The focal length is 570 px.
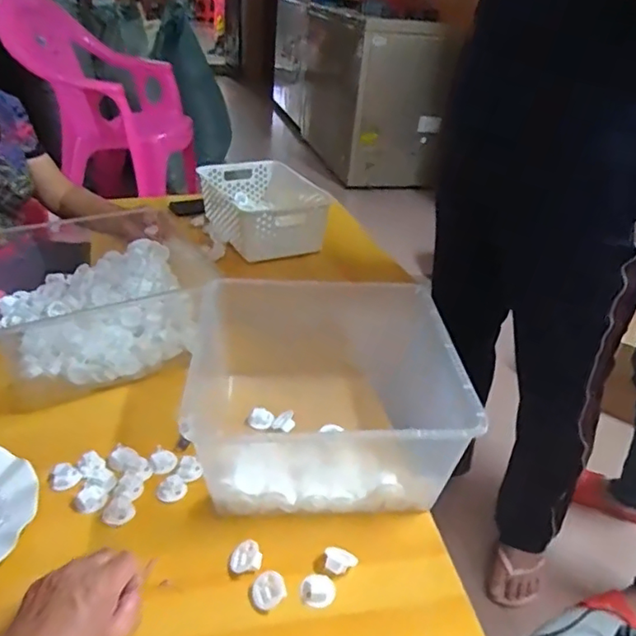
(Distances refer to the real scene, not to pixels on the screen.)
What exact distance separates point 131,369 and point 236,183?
2.135 ft

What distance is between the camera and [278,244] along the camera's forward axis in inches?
44.63

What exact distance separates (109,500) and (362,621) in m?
0.29

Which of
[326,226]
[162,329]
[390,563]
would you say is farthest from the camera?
[326,226]

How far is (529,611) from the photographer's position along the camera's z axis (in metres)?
1.06

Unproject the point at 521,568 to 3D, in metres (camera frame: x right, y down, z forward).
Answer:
(0.398, 0.491, 1.121)

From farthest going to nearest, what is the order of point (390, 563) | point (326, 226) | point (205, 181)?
point (205, 181), point (326, 226), point (390, 563)

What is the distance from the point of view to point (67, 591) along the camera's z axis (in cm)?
45.7

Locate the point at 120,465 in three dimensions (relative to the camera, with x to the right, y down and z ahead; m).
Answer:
(-0.227, 0.169, 0.659)

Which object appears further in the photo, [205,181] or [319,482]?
[205,181]

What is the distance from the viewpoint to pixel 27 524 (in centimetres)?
57.1

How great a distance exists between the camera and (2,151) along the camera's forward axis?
1.10 metres

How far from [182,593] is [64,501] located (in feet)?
0.56

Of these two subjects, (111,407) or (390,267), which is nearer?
(111,407)

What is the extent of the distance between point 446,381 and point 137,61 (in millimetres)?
2407

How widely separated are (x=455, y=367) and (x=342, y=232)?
0.61m

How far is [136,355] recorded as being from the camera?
83.5 cm

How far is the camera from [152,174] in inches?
87.66

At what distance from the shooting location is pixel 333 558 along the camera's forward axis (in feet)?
1.85

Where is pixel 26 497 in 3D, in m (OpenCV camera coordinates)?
(-0.304, 0.187, 0.598)

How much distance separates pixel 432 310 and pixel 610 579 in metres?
0.91

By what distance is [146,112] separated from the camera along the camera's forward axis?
7.971 feet

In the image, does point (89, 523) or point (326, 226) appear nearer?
point (89, 523)
